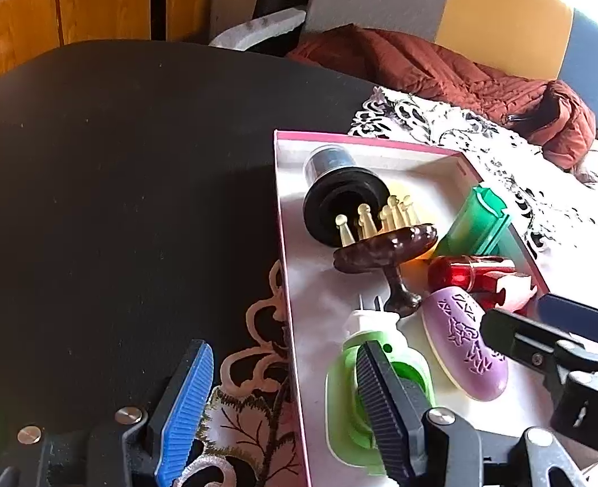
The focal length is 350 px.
From the viewpoint of this photo, point (55,454) is 57mm away.
Of point (207,273) and point (84,356), the one farther from the camera is point (207,273).
Point (233,234) lies at roughly 241mm from the camera.
The black table @ (92,198) lies at roughly 247mm from the camera.
Seen from the camera, point (345,206) lies at a depth of 218mm.
Along the camera's viewing axis, point (536,296) is 213mm out.
